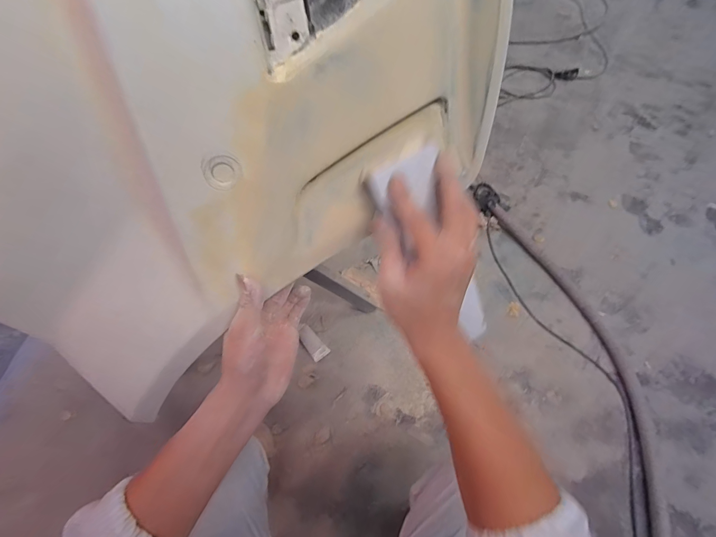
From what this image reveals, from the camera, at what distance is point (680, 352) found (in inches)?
38.06

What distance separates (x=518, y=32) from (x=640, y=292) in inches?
68.02

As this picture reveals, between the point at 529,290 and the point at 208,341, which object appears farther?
the point at 529,290

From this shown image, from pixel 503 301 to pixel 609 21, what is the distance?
7.083ft

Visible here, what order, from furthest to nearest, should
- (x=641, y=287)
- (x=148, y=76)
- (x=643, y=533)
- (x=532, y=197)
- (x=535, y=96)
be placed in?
(x=535, y=96) → (x=532, y=197) → (x=641, y=287) → (x=643, y=533) → (x=148, y=76)

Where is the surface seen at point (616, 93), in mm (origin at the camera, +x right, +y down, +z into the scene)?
(1216, -825, 1660)

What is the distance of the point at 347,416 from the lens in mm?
918

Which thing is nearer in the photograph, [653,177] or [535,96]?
[653,177]

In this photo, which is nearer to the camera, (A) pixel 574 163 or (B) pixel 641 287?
(B) pixel 641 287

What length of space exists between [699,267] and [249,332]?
4.688 feet

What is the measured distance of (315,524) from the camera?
2.589 ft

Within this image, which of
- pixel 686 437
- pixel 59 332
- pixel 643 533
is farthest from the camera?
pixel 686 437

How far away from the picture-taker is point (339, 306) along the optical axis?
1.061m

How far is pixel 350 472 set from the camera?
84.3 centimetres

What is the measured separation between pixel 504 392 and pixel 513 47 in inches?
74.70

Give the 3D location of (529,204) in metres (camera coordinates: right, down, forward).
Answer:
(0.629, -0.233, 1.292)

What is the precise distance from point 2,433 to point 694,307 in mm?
1916

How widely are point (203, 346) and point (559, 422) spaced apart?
89.9 cm

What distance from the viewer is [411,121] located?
31.8 centimetres

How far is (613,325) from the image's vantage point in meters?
1.030

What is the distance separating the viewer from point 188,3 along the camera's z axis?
0.211 m

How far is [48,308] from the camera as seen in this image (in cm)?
33.2

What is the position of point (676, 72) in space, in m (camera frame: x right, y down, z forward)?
(1.583, -0.973, 1.753)
